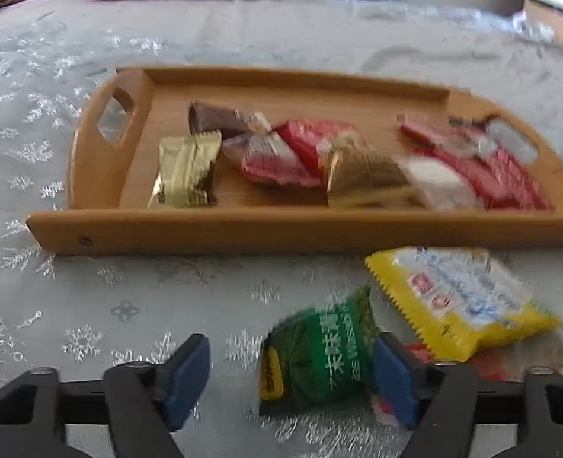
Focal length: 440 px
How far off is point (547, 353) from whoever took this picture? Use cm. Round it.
19
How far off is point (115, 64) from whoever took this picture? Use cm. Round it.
46
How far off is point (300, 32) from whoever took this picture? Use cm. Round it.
70
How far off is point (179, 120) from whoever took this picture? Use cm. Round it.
35
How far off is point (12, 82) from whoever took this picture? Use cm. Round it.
40
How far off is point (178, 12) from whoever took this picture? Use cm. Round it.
81
